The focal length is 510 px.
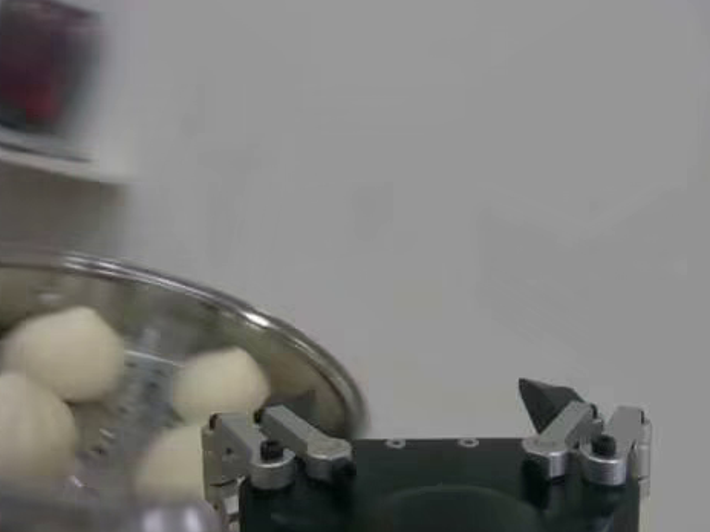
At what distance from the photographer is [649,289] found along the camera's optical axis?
0.462 meters

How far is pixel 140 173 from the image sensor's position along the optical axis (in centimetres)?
91.2

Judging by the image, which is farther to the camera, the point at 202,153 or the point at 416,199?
the point at 202,153

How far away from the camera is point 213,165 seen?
813mm

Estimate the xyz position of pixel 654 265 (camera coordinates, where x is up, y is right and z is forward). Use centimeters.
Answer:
(0.1, 28.8, 46.2)

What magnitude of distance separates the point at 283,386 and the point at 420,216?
29.2 centimetres

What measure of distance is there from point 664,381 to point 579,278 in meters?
0.126

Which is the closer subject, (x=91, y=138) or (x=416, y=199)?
(x=416, y=199)

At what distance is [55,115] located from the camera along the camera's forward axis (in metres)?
1.055

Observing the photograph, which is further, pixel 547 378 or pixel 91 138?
pixel 91 138

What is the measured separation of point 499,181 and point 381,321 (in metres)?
0.221

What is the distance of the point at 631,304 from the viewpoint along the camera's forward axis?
470 mm

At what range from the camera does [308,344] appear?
1.343 ft

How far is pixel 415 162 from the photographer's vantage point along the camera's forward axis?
622 mm

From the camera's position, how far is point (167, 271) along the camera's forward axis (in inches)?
33.46

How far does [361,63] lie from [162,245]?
44.3 centimetres

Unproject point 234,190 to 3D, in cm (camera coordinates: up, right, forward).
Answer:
(11.4, -18.0, 78.4)

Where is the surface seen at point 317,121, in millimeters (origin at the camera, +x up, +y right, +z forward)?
(200, -50, 709)

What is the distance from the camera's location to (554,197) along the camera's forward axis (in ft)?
1.729

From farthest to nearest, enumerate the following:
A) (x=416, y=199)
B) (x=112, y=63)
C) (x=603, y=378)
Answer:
(x=112, y=63), (x=416, y=199), (x=603, y=378)

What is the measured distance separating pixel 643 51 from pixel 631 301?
0.253m

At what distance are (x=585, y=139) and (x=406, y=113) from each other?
0.223 m

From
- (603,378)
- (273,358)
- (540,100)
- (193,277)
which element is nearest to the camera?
(273,358)
